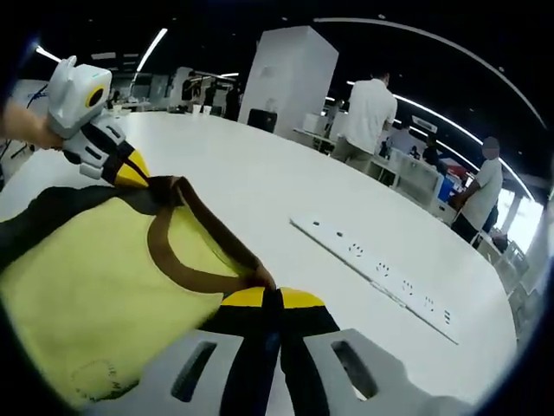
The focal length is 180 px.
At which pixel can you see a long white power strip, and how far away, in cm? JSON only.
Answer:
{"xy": [381, 269], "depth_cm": 18.1}

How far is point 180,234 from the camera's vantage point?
14.8cm

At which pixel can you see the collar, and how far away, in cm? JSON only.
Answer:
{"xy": [160, 251], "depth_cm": 12.5}

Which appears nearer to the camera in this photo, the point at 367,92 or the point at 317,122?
the point at 367,92

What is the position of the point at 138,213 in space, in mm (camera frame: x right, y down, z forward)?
(-138, 5, 150)

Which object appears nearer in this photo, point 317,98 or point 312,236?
point 312,236

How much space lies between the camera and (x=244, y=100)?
8.949ft

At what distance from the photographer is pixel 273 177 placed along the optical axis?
344mm

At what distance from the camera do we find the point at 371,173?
1.90 m

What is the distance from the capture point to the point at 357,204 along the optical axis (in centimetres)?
34.5

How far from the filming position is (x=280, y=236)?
7.65 inches

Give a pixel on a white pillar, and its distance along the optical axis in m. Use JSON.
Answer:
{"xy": [291, 74], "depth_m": 2.104}

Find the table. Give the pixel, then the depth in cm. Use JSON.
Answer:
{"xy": [286, 182], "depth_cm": 33.6}

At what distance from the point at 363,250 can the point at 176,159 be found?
13.65 inches

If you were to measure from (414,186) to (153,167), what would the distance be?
1.67 m

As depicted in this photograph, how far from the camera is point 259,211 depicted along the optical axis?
8.86 inches

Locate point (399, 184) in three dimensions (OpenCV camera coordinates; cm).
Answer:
(109.3, -21.2, 131.6)

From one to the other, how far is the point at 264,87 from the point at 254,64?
58.8 centimetres

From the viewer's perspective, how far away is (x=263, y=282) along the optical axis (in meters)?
0.12

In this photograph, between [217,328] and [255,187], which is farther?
[255,187]

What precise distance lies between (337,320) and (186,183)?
0.19m

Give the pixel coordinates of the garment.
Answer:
(95,286)
